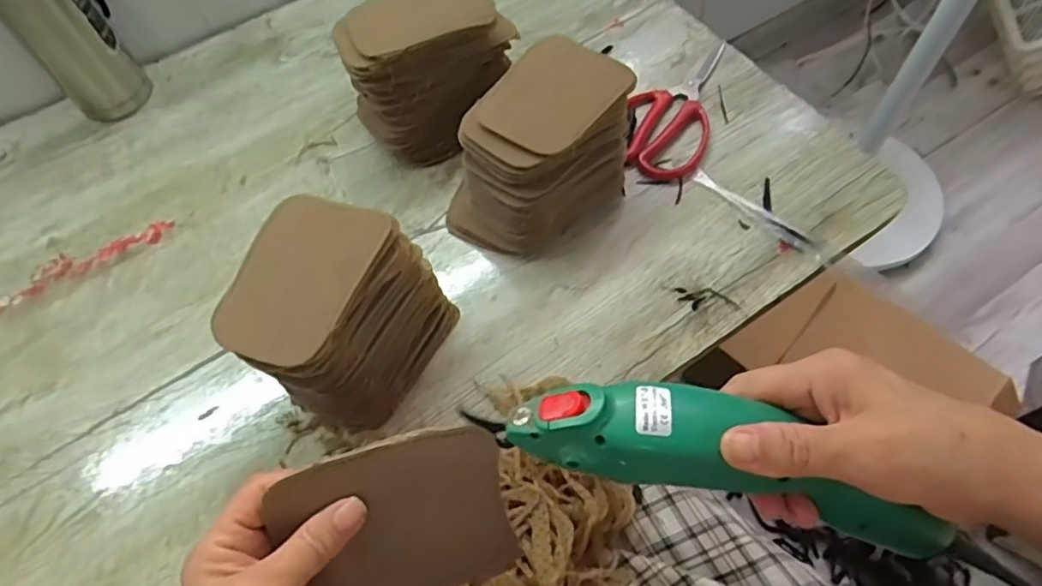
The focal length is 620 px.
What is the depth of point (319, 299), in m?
0.389
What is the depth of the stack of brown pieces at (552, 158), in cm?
51.3
